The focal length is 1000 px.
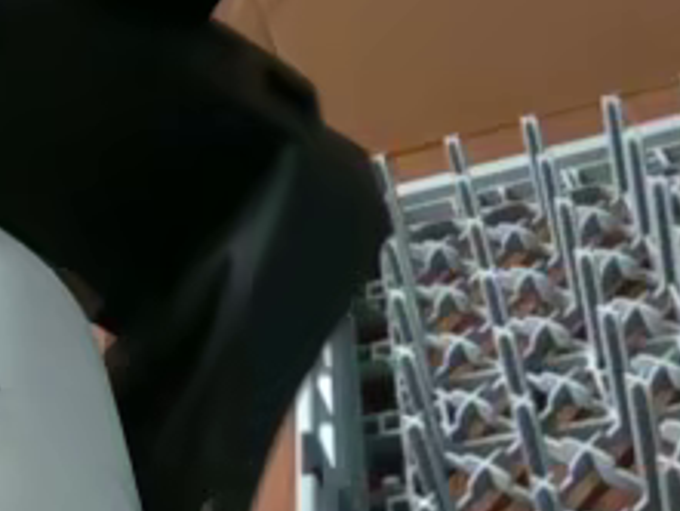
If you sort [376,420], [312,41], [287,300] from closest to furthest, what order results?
[287,300] → [376,420] → [312,41]

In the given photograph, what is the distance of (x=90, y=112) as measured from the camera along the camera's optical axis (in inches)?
5.68

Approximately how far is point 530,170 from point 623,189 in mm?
69

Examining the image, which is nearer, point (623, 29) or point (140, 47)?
point (140, 47)

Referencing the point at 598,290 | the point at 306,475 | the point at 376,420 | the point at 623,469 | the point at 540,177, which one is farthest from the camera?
the point at 540,177

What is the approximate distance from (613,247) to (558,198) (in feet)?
0.198

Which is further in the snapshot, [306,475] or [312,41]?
[312,41]

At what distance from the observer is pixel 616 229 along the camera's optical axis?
28.51 inches

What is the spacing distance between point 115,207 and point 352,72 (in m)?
0.730

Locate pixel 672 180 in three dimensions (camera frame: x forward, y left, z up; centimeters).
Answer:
(75.3, -22.6, 5.4)

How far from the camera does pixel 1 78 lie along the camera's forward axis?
140 millimetres

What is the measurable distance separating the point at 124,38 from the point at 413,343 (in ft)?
1.753

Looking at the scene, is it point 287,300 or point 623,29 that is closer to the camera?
point 287,300

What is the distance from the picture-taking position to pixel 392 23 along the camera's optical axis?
843 millimetres

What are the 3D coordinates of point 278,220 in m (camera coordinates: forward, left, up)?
(0.141, 0.009, 0.005)

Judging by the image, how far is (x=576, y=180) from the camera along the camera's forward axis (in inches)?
30.95

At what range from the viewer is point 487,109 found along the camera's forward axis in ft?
2.952

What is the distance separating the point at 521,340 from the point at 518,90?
30.5 centimetres

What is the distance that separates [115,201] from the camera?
6.02 inches

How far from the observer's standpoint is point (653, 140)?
0.784m

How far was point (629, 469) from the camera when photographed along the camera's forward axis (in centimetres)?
57.1

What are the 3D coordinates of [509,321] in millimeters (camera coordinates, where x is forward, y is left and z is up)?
(671, -103, -42)
